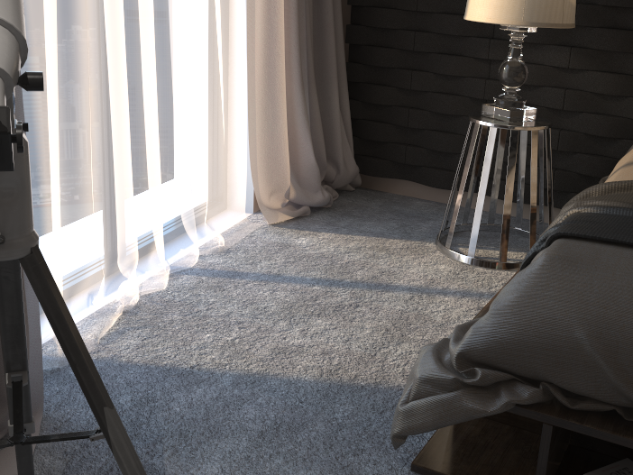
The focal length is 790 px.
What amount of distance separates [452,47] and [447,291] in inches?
57.8

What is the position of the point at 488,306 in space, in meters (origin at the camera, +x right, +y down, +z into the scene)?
(0.50, 0.20, 2.30)

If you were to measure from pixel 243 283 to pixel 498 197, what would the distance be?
1.57m

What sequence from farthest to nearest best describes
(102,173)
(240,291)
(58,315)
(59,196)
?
(240,291), (102,173), (59,196), (58,315)

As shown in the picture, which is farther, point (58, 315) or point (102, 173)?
point (102, 173)

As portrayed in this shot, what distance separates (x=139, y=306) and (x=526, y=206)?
2.11 m

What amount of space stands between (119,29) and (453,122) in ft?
6.72

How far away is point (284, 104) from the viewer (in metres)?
3.63

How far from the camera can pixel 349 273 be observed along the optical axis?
3.22 m

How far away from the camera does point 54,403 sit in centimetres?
223

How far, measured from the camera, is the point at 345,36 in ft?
13.7

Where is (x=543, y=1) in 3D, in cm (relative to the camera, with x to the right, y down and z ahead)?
(89, -92, 302)

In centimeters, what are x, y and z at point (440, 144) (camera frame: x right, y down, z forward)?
(65, -48, 408)

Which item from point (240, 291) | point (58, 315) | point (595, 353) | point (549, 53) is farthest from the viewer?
point (549, 53)

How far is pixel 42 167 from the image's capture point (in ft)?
7.53

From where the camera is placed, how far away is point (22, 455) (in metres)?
1.67

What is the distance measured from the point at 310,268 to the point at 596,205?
1.40 meters

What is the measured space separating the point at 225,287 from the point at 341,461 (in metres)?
1.16

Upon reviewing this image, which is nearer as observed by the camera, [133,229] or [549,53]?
[133,229]

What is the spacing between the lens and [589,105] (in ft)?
12.0

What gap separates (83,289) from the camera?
265 centimetres

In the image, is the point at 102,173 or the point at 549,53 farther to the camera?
the point at 549,53

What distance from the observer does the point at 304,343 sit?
8.60 feet
